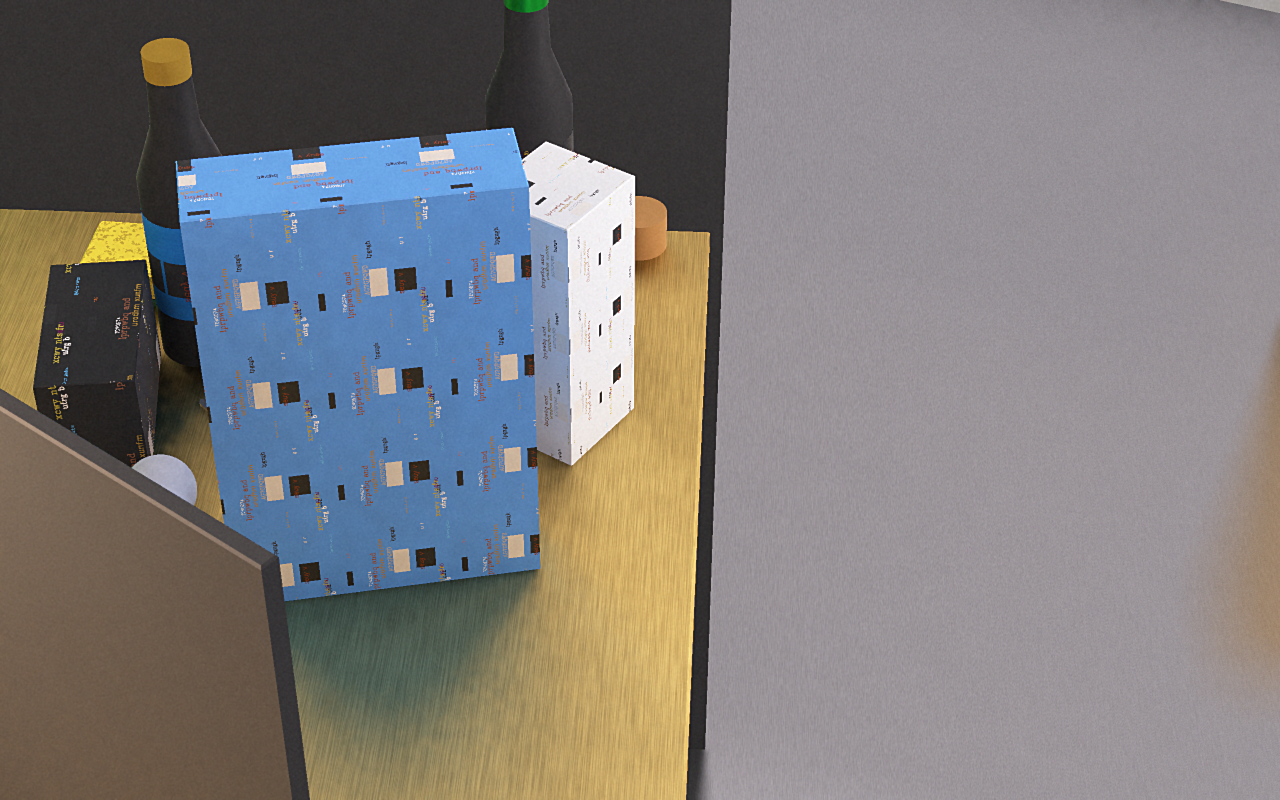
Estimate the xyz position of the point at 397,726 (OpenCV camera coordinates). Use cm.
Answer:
(-13.9, 18.7, 133.1)

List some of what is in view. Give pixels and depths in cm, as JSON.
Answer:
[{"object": "box", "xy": [369, 356], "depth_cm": 130.2}]

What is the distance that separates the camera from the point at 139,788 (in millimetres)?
898

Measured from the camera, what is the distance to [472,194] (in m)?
1.246

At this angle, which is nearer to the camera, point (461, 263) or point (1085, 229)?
point (461, 263)

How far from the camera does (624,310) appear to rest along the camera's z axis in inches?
58.53

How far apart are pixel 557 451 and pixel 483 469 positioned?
14.0 centimetres

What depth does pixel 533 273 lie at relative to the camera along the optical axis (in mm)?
1425

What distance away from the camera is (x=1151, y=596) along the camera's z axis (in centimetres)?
275.4

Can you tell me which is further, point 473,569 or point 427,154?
point 473,569

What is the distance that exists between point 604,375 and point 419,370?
20.8 centimetres

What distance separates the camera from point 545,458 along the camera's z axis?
151.2 centimetres

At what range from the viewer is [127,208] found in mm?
2133

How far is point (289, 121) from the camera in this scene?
2064mm

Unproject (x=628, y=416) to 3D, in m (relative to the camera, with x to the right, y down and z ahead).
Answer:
(-0.008, 0.011, 1.545)

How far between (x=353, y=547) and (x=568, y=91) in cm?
37.6

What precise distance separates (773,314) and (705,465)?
2.947 ft

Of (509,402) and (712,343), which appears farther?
(712,343)
